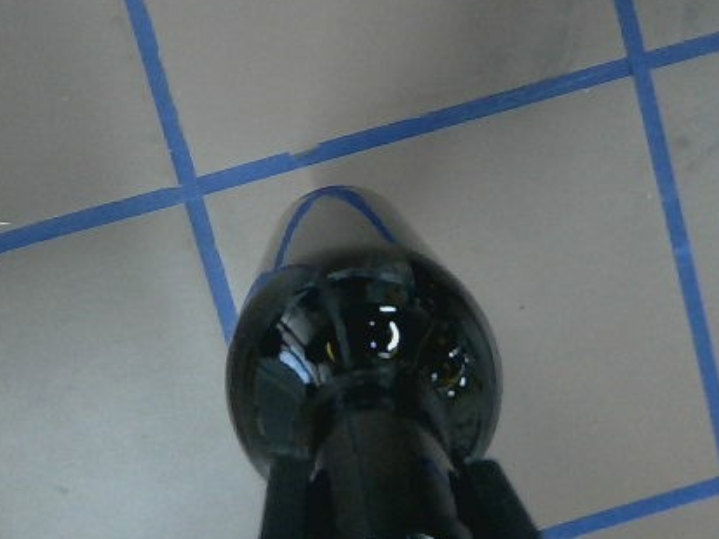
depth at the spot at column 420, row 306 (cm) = 19.4
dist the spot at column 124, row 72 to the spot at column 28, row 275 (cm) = 11.6
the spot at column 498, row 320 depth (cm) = 43.8
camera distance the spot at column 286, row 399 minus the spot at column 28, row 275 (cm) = -22.1
